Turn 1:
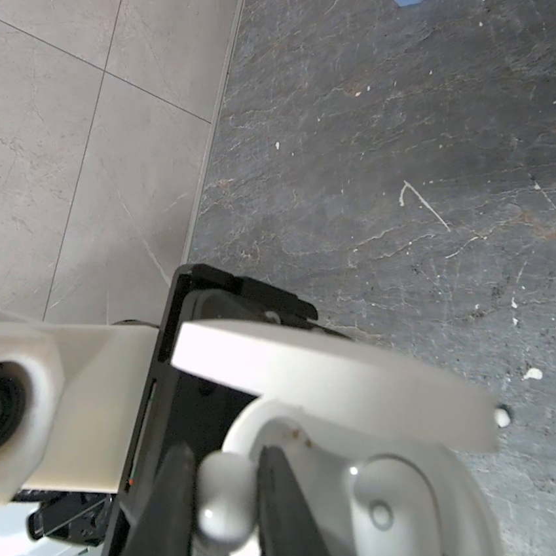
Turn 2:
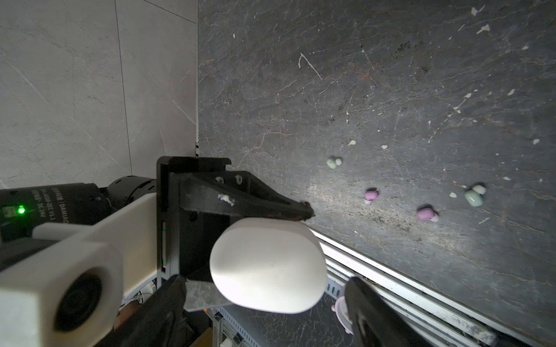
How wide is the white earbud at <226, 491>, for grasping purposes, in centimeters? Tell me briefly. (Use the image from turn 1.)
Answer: Looks like 1.0 centimeters.
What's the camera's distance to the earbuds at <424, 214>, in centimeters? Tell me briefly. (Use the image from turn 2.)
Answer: 30.3 centimeters from the camera.
